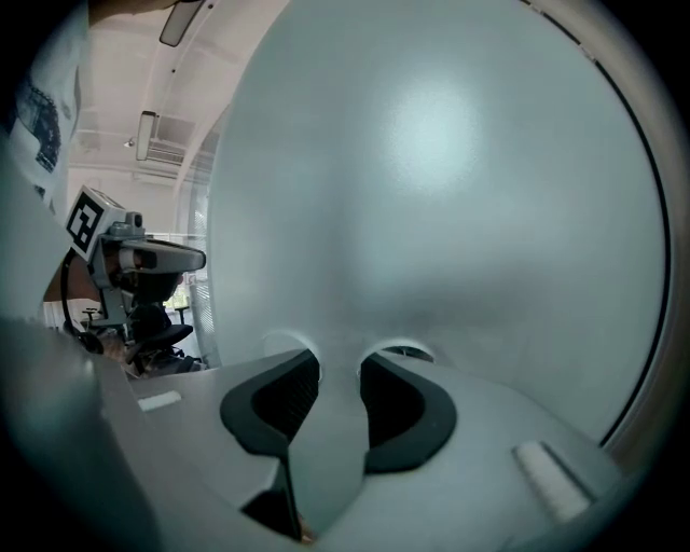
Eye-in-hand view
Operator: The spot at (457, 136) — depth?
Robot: The camera is 3.2 in from the spot at (457, 136).
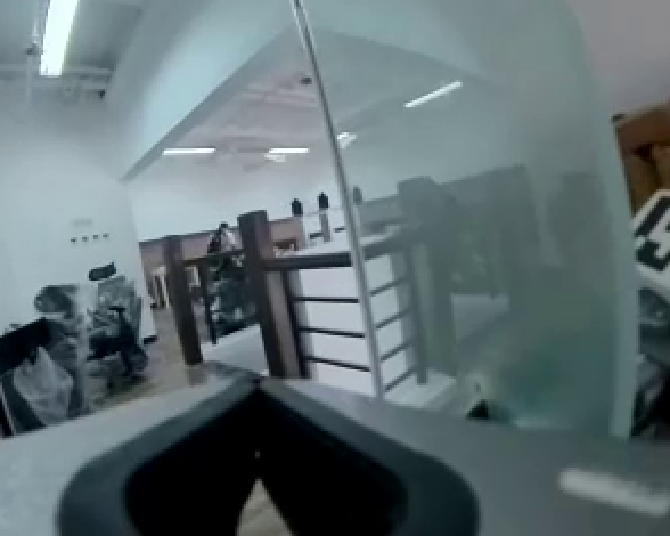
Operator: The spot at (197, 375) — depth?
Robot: The camera is 100.3 in from the spot at (197, 375).
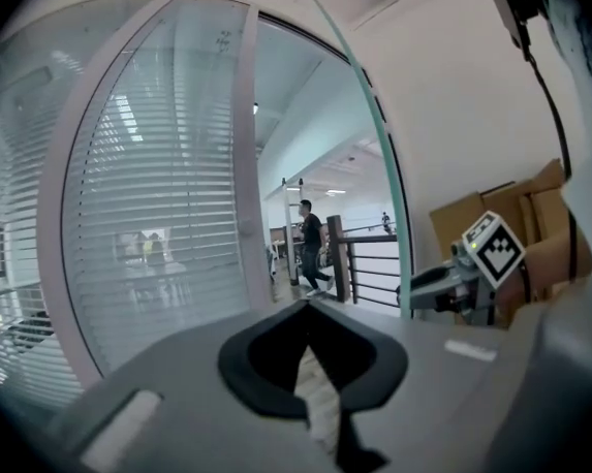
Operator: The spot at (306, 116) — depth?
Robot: The camera is 76.8 in from the spot at (306, 116).
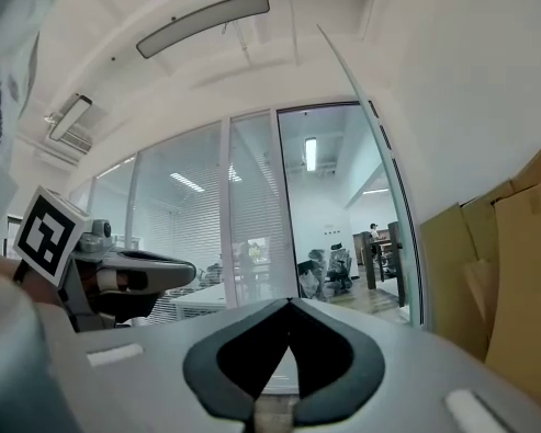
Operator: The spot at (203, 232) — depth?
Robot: The camera is 46.7 in from the spot at (203, 232).
